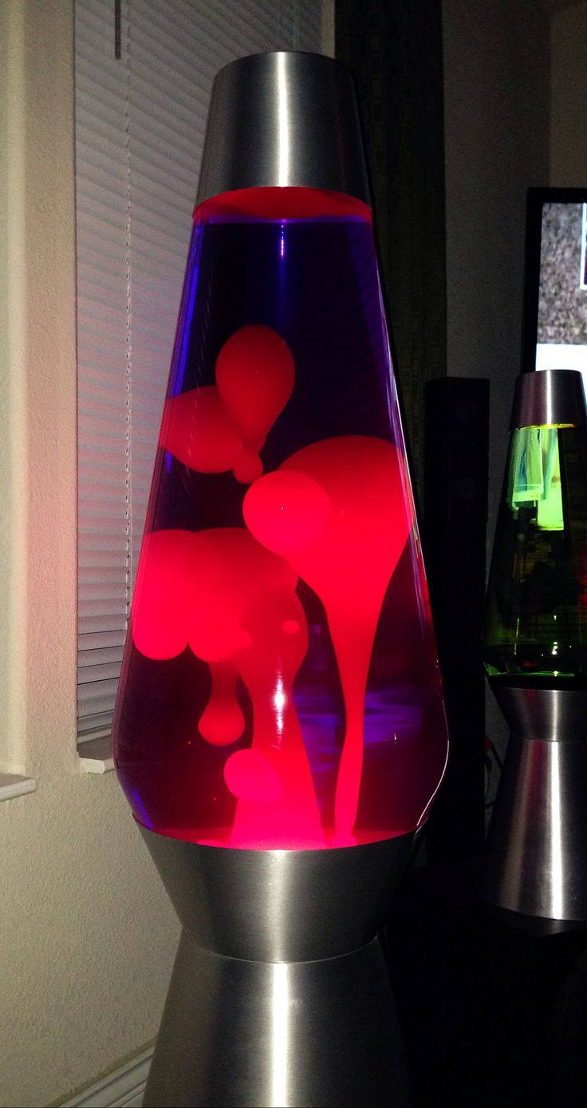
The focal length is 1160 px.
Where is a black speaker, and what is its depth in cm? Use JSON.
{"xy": [459, 599], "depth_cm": 138.4}
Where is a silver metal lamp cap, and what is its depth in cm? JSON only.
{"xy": [282, 126], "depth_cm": 71.1}
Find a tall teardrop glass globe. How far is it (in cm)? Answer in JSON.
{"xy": [282, 550], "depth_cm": 67.5}
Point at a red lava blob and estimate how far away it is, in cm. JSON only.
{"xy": [246, 647], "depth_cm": 67.6}
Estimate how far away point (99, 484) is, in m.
1.288
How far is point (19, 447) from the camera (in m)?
1.055
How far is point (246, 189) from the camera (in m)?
0.715
